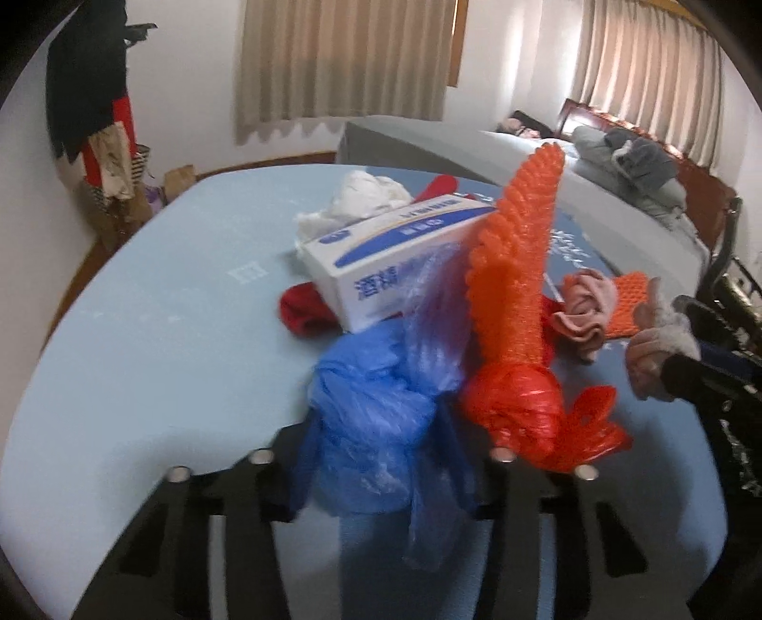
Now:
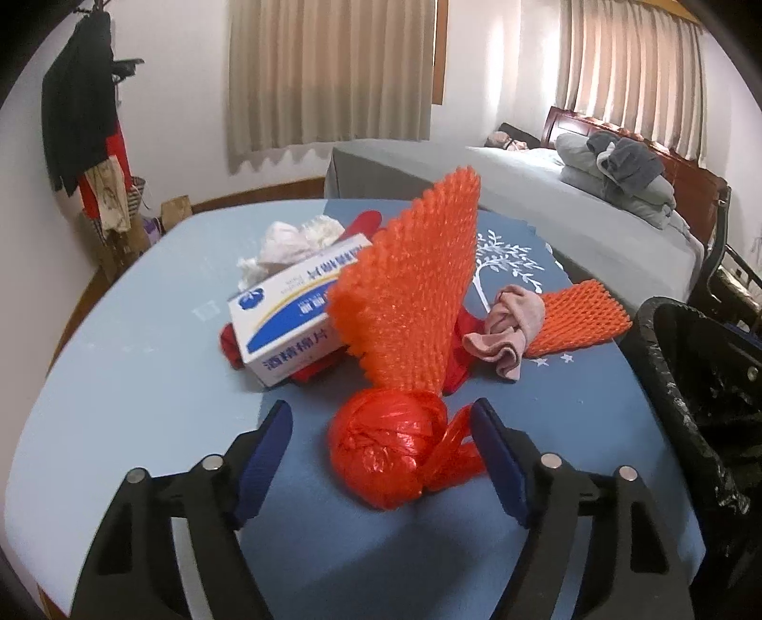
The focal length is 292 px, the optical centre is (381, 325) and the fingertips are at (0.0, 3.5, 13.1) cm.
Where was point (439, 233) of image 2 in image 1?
[538, 208]
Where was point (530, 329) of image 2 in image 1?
[609, 312]
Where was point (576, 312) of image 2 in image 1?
[629, 301]
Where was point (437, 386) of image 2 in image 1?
[540, 363]
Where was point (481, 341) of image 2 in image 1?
[568, 320]
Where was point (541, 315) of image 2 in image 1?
[612, 299]
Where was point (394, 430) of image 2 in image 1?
[534, 410]
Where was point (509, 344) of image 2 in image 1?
[599, 325]
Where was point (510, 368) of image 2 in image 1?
[594, 349]
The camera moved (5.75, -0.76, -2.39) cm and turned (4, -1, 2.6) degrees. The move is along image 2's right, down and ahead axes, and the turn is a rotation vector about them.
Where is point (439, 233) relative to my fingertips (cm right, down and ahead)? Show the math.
Match in image 1: (538, 208)
Lens distortion: too large to triangulate
Depth ≈ 15.5 cm
Right of the camera ≈ 3.2 cm
Down from the camera ≈ -5.1 cm
Offset = (right, down, depth) - fingertips = (3.2, -5.1, 15.5) - (0.0, 3.5, 13.1) = (3.2, -8.6, 2.4) cm
Between the fingers? no
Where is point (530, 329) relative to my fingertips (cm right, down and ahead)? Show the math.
Match in image 1: (609, 312)
Lens distortion: too large to triangulate
Depth ≈ 17.9 cm
Right of the camera ≈ 10.1 cm
Down from the camera ≈ 0.3 cm
Offset = (right, down, depth) - fingertips = (10.1, 0.3, 17.9) - (0.0, 3.5, 13.1) = (10.1, -3.2, 4.8) cm
Between the fingers? no
